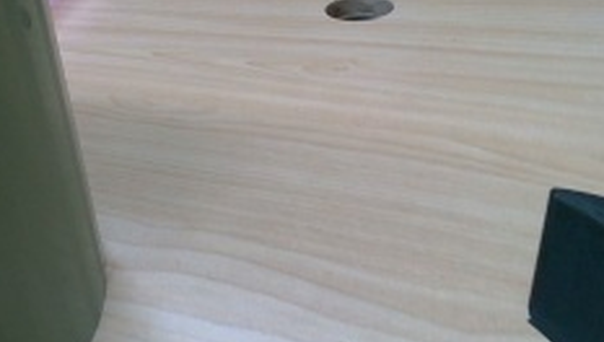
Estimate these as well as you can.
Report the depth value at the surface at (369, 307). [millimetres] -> The camera is 210 mm from the surface at (369, 307).
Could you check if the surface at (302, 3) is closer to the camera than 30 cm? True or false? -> false
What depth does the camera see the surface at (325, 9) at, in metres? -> 0.437 m or so.
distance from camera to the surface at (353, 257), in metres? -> 0.230 m or so.
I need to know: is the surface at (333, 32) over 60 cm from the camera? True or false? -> false
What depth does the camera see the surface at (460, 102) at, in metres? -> It's roughly 0.318 m from the lens.
